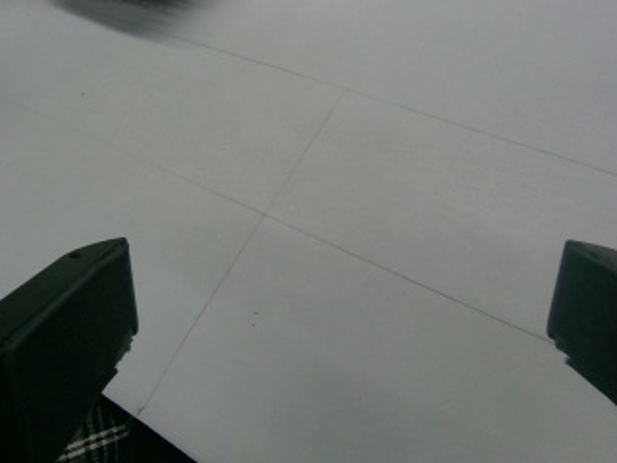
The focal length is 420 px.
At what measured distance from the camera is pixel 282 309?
19.1 cm

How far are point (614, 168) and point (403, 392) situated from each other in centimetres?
14.9

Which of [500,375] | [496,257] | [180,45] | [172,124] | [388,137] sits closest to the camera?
[500,375]

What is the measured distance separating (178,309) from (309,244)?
0.07 metres

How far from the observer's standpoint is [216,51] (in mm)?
271

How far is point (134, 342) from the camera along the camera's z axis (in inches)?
7.52

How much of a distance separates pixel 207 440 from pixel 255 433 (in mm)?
20

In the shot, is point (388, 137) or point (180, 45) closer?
point (388, 137)

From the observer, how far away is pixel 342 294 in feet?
0.63

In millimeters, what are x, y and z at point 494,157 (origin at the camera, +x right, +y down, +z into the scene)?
(95, -38, 214)

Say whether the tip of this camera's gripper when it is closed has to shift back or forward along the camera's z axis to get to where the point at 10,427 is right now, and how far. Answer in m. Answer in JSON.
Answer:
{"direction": "back", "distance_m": 0.054}

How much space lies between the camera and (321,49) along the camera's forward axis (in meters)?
0.26

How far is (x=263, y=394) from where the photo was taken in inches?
6.91

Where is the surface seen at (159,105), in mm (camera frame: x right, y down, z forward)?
(-92, -78, 256)

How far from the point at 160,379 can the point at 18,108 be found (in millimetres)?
211

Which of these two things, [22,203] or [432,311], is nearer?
[432,311]

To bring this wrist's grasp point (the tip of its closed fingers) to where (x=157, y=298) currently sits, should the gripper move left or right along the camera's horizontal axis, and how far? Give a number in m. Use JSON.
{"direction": "left", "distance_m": 0.080}

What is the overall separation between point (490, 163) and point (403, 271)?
0.07 metres

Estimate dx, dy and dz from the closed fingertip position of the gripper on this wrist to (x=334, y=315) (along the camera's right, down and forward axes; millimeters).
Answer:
(5, 29, 75)

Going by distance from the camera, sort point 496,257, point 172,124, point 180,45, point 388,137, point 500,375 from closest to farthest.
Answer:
point 500,375, point 496,257, point 388,137, point 172,124, point 180,45

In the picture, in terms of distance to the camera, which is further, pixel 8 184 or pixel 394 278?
pixel 8 184

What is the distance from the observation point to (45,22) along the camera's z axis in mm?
310

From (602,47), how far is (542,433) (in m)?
0.21

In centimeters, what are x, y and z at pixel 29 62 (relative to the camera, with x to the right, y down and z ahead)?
(-19.6, -11.9, 28.9)

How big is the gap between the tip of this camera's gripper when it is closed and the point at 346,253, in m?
0.09

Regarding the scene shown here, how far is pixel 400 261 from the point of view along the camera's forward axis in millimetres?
195

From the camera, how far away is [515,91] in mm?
231
